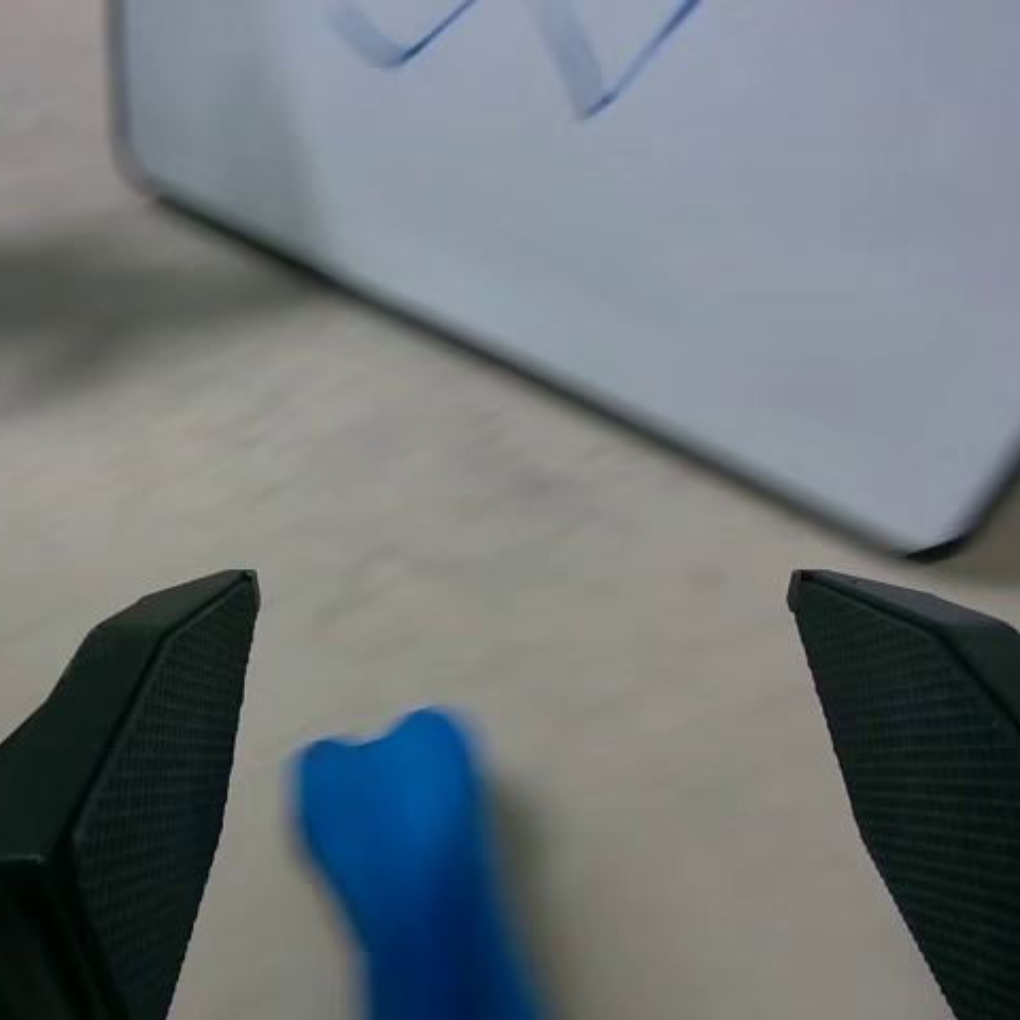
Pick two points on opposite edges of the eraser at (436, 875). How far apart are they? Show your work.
Actual size: about 2.7 cm
Opposite edges: (336, 900), (493, 861)
Apparent size = sqrt((493 - 336)^2 + (900 - 861)^2) = 162 px
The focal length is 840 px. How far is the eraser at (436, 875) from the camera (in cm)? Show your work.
Distance = focal length * actual size / apparent size = 840 * 2.7 / 162 = 14.0 cm
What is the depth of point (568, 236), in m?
0.218
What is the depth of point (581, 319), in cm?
22.8
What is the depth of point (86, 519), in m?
0.205
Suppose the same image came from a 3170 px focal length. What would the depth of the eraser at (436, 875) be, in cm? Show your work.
Distance = focal length * actual size / apparent size = 3170 * 2.7 / 162 = 52.8 cm
